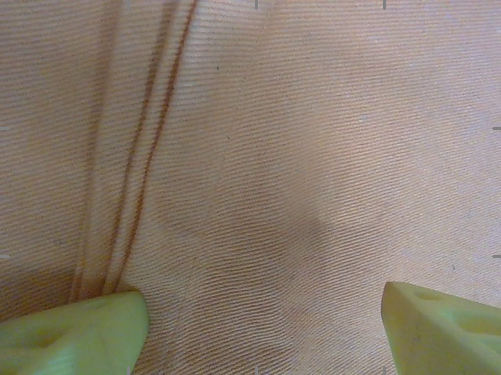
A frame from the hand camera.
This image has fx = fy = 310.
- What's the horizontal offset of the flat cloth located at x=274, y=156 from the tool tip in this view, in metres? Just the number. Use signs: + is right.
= 0.006
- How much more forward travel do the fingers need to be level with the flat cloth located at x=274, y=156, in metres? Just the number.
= 0.033
